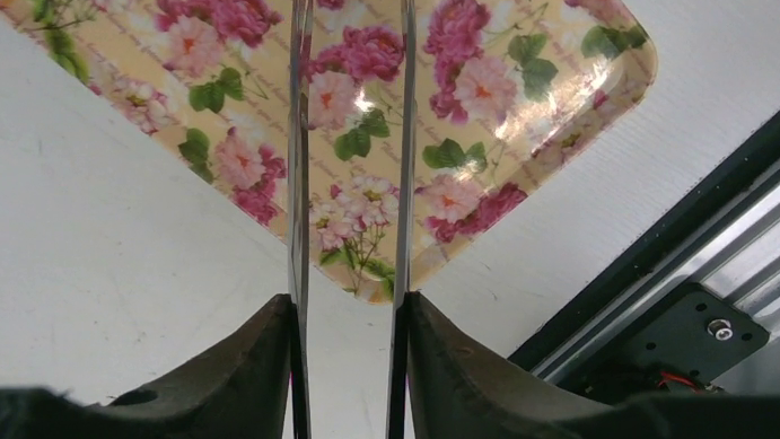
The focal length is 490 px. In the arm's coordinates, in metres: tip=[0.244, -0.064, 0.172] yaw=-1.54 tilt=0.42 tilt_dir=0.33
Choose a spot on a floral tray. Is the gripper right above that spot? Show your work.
Floral tray: at (212, 94)
Spot straight below the gripper: (386, 155)
Error right in the picture ≈ -0.100 m
Error up in the picture ≈ 0.033 m
Picture right, in the arm's axes = (cos(yaw), sin(yaw)) = (cos(-1.54), sin(-1.54)) = (0.031, -1.000)
Picture up, in the arm's axes = (-sin(yaw), cos(yaw)) = (1.000, 0.031)
Move = error right * picture right + error up * picture up = -0.100 * (0.031, -1.000) + 0.033 * (1.000, 0.031) = (0.030, 0.101) m
Target = tip + move = (0.244, -0.064) + (0.030, 0.101) = (0.274, 0.037) m
Distance to move = sqrt(0.030^2 + 0.101^2) = 0.105 m
Lined up (within 0.02 m)? 0.105 >= 0.02, so no
